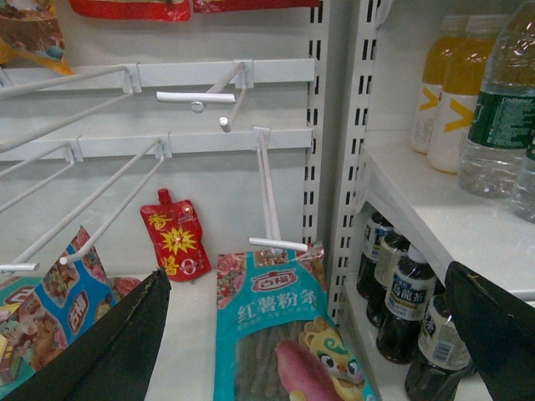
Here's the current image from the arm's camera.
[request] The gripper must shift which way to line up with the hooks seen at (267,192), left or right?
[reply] Left
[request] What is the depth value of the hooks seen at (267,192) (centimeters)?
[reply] 33.8 cm
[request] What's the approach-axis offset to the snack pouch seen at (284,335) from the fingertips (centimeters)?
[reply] 23.4 cm
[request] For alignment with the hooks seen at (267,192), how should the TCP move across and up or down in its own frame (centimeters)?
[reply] Left by 1.4 cm and down by 8.7 cm
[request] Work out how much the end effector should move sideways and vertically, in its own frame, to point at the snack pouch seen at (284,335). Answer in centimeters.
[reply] Right by 0.6 cm and down by 31.3 cm
